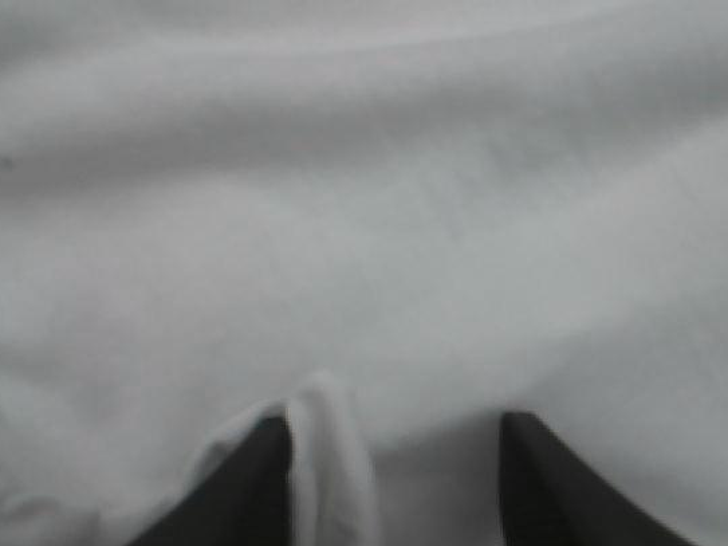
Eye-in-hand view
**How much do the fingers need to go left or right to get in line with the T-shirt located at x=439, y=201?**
right: 0.8 cm

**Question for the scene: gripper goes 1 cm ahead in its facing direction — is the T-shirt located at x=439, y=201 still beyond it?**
yes

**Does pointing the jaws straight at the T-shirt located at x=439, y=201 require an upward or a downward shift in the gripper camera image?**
up

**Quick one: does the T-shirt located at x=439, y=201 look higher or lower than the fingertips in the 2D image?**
higher

